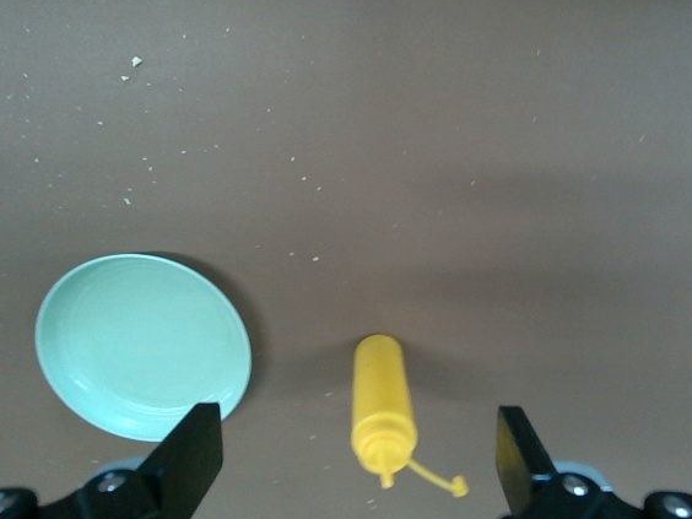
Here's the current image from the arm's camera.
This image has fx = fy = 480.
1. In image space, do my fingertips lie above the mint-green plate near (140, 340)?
No
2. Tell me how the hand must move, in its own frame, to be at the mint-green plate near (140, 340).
23.9 centimetres left, 7.1 centimetres down and 29.9 centimetres forward
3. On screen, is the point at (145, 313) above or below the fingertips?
Above
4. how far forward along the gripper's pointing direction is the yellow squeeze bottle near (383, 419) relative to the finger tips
Roughly 17.9 centimetres
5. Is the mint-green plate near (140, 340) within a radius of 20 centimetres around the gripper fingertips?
No
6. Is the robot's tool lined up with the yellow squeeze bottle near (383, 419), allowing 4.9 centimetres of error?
No
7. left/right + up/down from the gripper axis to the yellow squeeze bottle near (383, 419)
0.3 centimetres right and 9.1 centimetres down
